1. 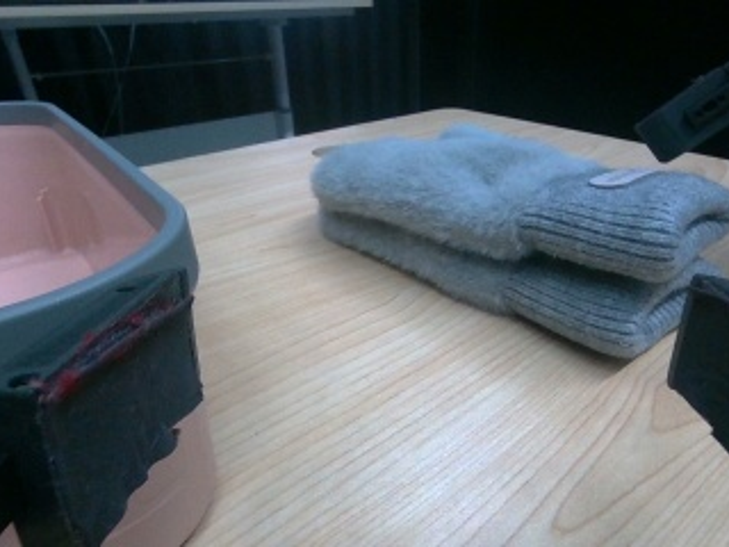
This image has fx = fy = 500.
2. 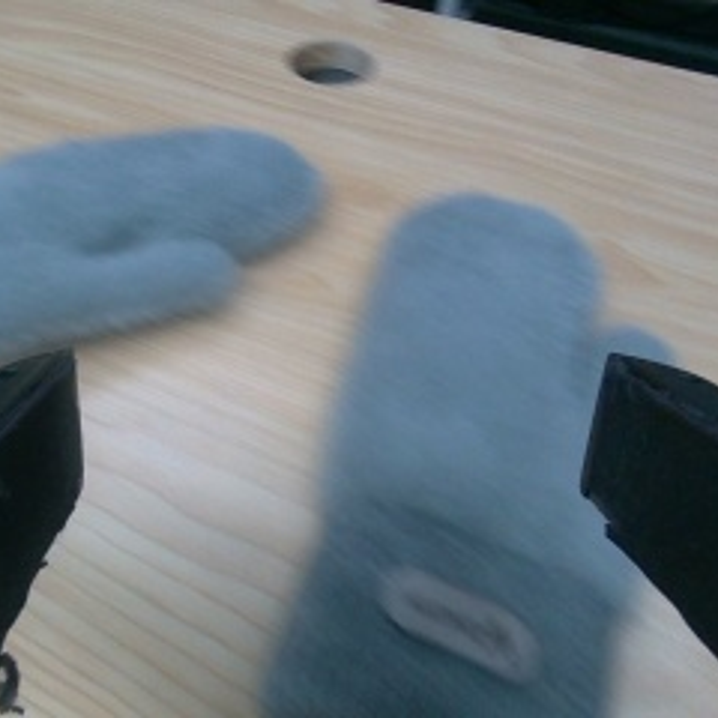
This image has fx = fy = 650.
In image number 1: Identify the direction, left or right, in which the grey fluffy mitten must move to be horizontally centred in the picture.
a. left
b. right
a
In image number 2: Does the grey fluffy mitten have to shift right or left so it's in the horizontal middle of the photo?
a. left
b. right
b
